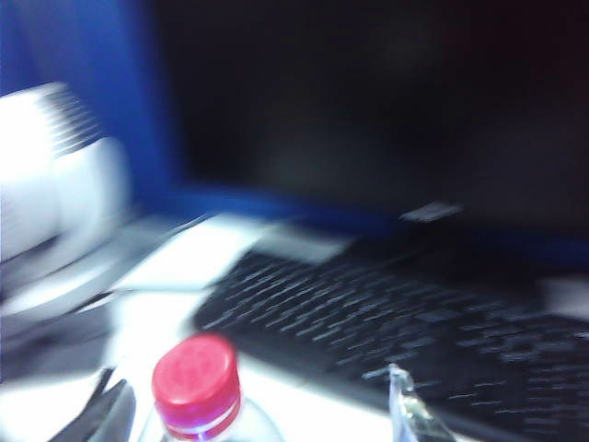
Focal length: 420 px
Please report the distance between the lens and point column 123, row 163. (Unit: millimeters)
It's about 779 mm away.
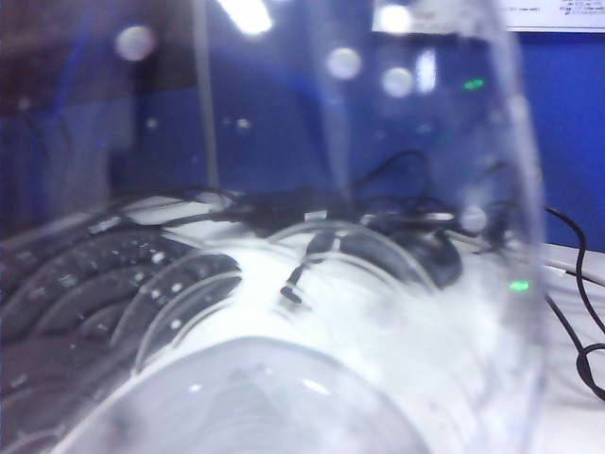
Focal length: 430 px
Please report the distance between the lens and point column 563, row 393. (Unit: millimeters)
It's about 298 mm away.
